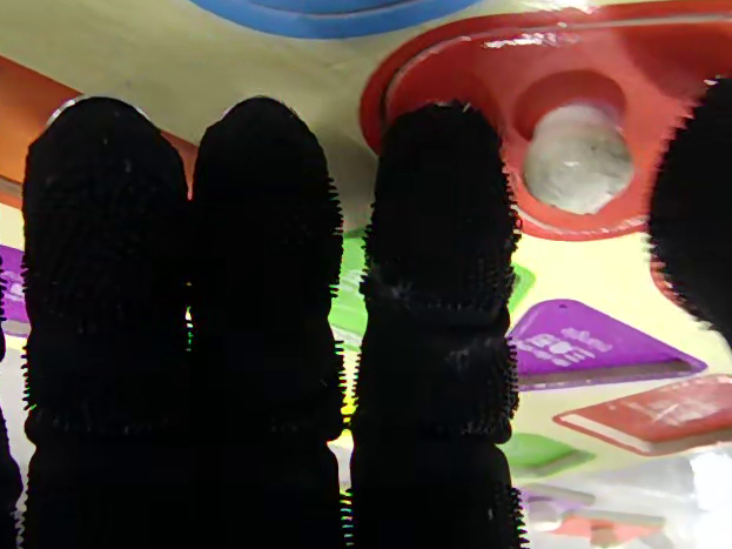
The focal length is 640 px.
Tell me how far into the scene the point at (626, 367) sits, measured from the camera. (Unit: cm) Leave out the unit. 17.3
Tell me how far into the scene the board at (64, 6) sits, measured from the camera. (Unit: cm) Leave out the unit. 7.7
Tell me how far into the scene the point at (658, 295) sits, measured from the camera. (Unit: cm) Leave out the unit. 14.1
